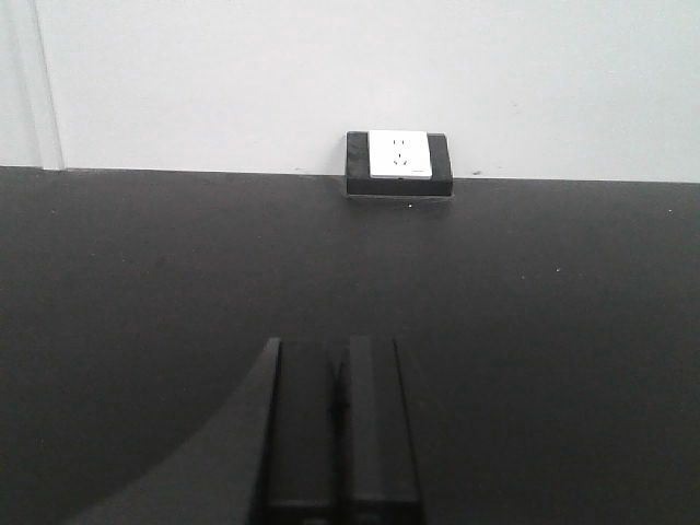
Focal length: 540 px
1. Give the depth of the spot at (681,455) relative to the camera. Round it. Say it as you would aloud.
thirty-three centimetres
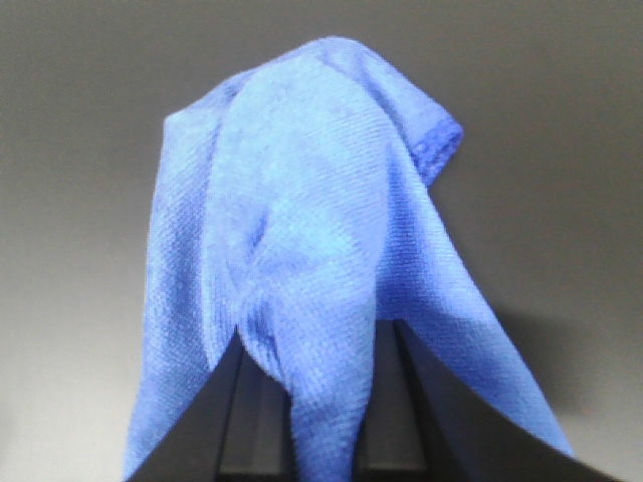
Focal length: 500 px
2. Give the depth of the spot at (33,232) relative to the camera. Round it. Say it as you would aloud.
fifteen centimetres
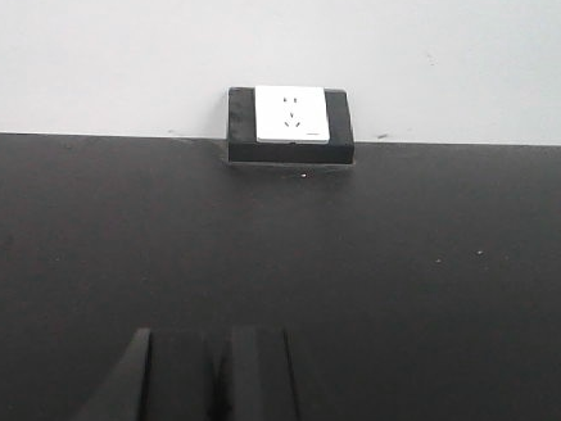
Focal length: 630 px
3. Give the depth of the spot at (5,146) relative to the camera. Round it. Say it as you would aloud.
seventy-three centimetres
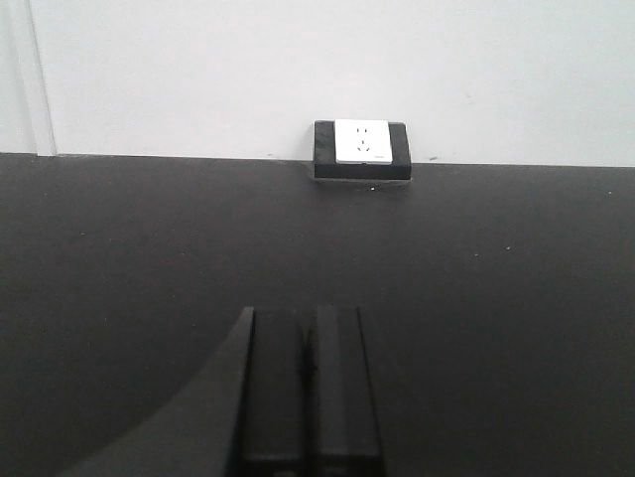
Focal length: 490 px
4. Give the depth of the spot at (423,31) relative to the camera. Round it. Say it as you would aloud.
seventy-four centimetres
